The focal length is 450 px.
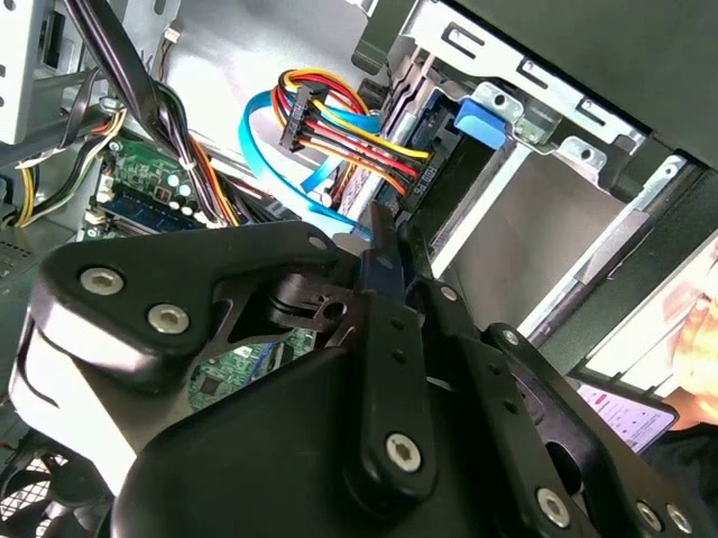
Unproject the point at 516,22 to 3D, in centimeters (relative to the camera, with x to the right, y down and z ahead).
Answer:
(4.2, -6.5, 11.8)

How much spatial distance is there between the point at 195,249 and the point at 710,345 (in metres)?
0.401

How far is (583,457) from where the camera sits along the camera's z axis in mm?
96

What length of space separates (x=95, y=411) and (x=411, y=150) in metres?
0.118

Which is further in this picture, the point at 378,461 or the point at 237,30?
the point at 237,30

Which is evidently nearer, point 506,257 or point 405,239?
point 405,239

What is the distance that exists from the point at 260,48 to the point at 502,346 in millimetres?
248

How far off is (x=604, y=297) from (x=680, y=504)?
0.083 meters

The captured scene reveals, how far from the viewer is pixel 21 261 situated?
0.291m

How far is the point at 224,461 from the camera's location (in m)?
0.063

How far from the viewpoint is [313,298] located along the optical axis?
0.114 m

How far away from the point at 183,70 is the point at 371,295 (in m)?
0.256

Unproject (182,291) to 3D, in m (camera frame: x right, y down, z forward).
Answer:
(-0.031, 0.005, 0.079)

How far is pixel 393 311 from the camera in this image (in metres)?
0.100

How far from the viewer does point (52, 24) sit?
0.877 ft

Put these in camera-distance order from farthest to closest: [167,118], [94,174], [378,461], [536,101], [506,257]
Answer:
[94,174] → [506,257] → [167,118] → [536,101] → [378,461]

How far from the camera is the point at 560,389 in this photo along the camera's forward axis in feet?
0.354

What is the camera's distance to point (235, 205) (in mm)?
262

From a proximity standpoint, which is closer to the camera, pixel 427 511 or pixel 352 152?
pixel 427 511

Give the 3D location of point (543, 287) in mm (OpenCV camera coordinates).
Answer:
(87, 10, 207)

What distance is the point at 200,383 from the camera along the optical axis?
39.9 centimetres

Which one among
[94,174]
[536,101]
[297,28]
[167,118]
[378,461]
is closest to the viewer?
[378,461]
